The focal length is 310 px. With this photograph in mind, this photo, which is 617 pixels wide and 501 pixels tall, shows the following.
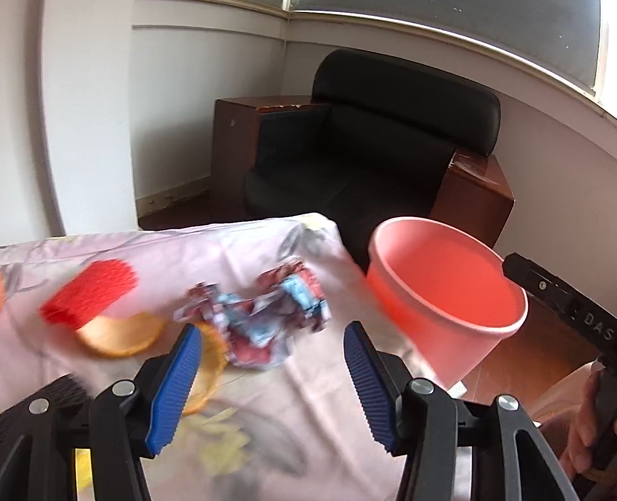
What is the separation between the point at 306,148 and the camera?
3.756 ft

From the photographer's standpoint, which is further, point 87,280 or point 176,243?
point 176,243

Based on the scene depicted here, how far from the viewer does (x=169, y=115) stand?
1113 mm

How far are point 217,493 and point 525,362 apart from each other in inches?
48.05

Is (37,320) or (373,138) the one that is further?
(373,138)

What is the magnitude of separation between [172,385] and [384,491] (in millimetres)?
176

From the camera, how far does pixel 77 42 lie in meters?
0.485

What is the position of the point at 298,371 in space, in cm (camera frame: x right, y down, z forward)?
(-0.6, 9.9, 24.0)

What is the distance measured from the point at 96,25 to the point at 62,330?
81.1cm

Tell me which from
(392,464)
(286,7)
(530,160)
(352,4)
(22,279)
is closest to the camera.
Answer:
(392,464)

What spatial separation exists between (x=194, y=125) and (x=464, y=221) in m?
1.175

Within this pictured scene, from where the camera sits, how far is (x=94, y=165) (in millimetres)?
732

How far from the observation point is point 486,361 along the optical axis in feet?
2.967

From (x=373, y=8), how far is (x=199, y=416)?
1610mm

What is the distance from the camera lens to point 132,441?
54 millimetres

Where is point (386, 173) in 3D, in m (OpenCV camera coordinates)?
(0.297, -0.287, 1.109)

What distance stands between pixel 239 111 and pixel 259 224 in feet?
2.058

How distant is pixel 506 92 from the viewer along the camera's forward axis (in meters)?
0.961

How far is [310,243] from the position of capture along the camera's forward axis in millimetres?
371

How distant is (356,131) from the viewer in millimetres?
1147

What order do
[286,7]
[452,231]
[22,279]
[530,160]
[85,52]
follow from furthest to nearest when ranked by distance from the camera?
[286,7] > [530,160] > [85,52] > [452,231] > [22,279]

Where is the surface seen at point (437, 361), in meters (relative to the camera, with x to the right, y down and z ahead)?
(0.140, 0.116, 0.292)

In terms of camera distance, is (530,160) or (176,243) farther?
(530,160)
